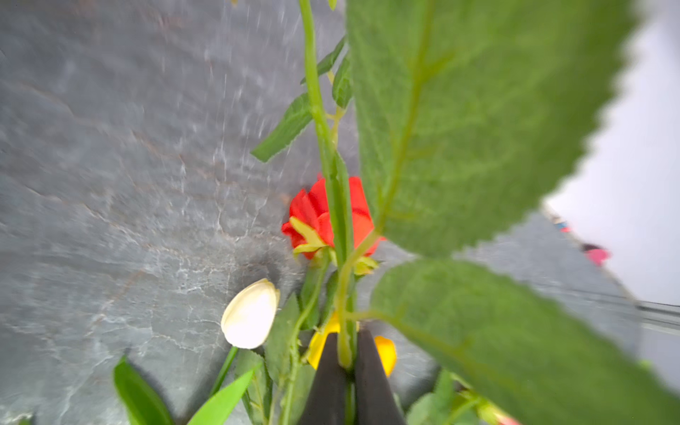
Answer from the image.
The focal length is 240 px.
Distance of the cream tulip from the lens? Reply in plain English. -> I'd estimate 6 in.
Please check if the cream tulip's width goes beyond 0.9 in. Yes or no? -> yes
